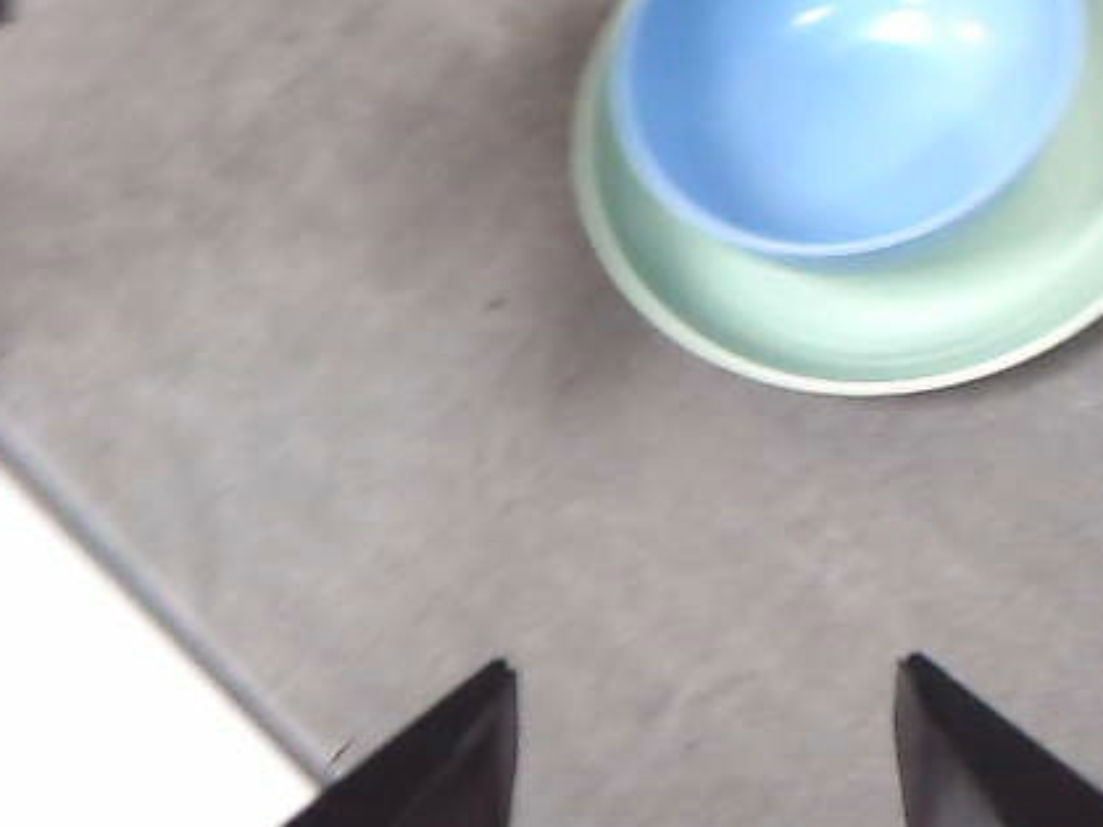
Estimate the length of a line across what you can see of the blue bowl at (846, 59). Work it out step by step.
Real size ≈ 13.8 cm
Edges: (614, 56), (1083, 56)
Apparent size = 1083 - 614 = 469 px
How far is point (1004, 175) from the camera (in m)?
0.323
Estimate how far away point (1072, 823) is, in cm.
8.7
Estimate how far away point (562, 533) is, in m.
0.381
